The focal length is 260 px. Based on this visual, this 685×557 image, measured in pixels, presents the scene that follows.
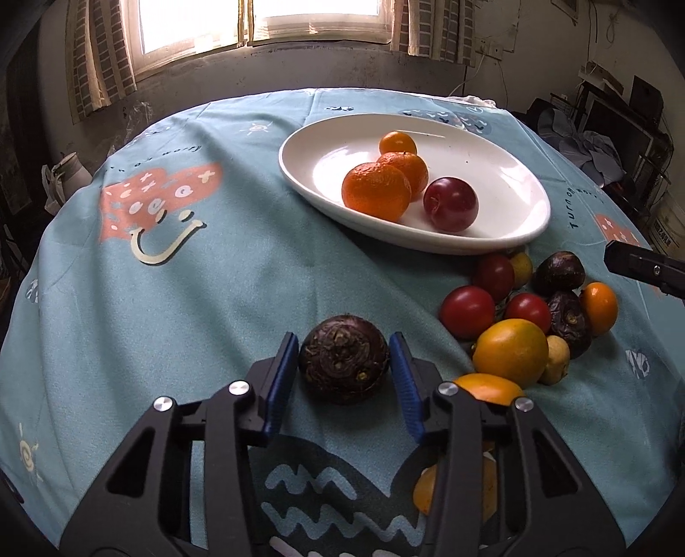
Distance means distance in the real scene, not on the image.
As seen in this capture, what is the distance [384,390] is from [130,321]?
0.153 m

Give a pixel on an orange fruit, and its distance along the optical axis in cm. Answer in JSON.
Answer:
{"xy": [510, 351], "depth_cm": 10.0}

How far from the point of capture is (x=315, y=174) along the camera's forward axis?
0.739ft

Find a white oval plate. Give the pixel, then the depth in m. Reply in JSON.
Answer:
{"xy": [509, 180], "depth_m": 0.235}

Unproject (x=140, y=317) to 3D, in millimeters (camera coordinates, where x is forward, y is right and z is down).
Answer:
(125, -124, 28)

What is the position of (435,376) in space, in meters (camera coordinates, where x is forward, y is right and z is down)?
(0.086, 0.034, 0.038)

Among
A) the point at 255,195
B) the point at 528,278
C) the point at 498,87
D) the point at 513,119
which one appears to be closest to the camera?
the point at 528,278

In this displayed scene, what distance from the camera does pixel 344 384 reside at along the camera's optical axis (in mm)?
103

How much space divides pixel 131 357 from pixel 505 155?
0.388 metres

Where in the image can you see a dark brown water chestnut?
[343,359]

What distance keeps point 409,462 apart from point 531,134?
572mm

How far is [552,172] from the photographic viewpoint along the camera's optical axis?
0.905 ft

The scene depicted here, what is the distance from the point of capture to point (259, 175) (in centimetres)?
20.4

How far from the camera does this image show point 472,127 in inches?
13.26

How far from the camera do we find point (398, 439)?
0.334ft

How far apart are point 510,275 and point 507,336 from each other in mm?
53

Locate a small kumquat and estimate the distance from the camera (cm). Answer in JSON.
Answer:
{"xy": [397, 143], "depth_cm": 23.3}

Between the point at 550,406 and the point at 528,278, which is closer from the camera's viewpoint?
the point at 550,406

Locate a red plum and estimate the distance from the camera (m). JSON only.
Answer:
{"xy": [450, 205], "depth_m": 0.161}

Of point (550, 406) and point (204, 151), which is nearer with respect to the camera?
point (550, 406)

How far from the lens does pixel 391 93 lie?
0.474m

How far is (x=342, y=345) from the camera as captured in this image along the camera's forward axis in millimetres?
108

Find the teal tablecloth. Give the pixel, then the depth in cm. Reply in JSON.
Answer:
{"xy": [192, 291], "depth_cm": 14.5}
